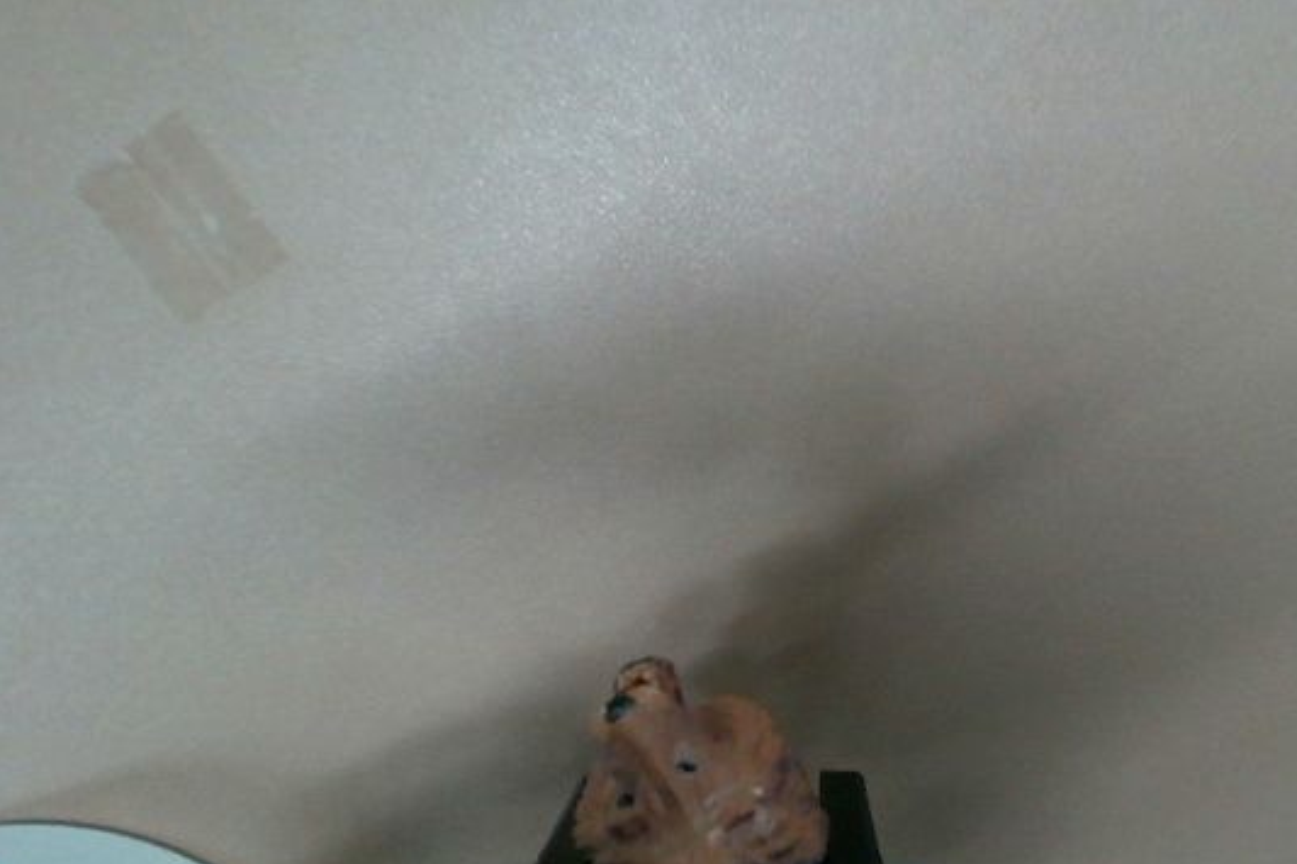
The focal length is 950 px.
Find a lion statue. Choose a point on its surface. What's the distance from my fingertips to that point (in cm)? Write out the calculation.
Where the fingertips would meet: pixel (719, 827), depth ≈ 16.4 cm
Lion statue: pixel (704, 814), depth ≈ 12.7 cm
Forward = object depth - fingertip depth = 12.7 - 16.4 = -3.7 cm
Right of the fingertips ≈ 0.0 cm
Down from the fingertips ≈ -1.6 cm
Total distance = √(forward² + right² + down²) = √((-3.7)² + 0.0² + (-1.6)²) = 4.0 cm
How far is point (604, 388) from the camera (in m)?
0.17
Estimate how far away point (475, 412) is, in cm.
17.3
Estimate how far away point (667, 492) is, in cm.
17.7
